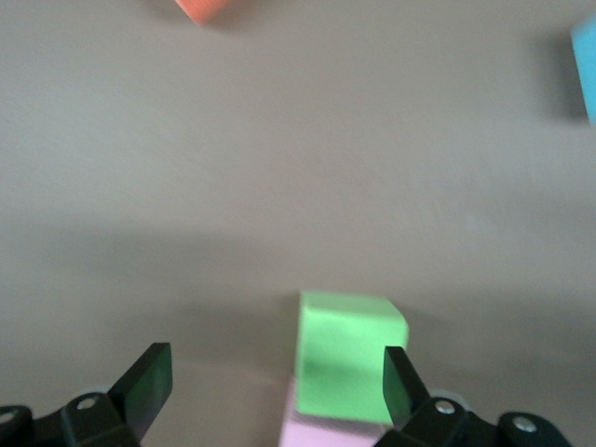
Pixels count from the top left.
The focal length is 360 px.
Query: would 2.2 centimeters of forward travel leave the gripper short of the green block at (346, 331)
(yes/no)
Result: Yes.
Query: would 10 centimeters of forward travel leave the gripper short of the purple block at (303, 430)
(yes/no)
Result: No.
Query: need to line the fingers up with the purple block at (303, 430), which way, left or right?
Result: right
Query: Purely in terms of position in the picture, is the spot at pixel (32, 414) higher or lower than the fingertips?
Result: Lower.
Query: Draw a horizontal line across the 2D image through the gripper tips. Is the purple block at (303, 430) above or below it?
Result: Below.
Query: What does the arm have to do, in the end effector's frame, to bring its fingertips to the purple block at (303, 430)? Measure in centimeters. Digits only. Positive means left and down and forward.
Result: -1.2, 6.1, 4.2
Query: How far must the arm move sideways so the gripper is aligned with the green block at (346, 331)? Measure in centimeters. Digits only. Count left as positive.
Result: -3.5
